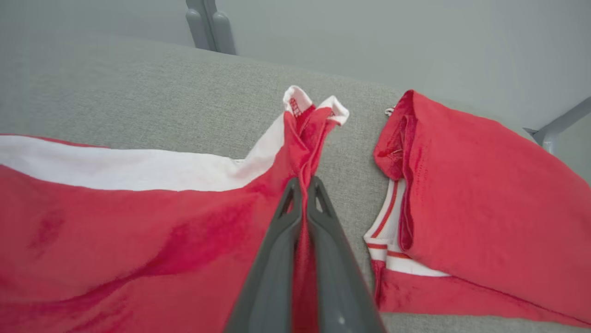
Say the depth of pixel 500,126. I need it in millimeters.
The z-distance from the camera to pixel 500,126 is 212 mm.
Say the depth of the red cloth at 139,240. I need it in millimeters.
The z-distance from the camera to the red cloth at 139,240 is 142 mm.
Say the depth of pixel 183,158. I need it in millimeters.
The z-distance from the camera to pixel 183,158 is 187 mm.
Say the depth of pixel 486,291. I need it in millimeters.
The z-distance from the camera to pixel 486,291 is 162 mm.
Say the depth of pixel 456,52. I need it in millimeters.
The z-distance from the camera to pixel 456,52 is 491 mm.
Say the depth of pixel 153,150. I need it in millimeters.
The z-distance from the camera to pixel 153,150 is 189 mm.
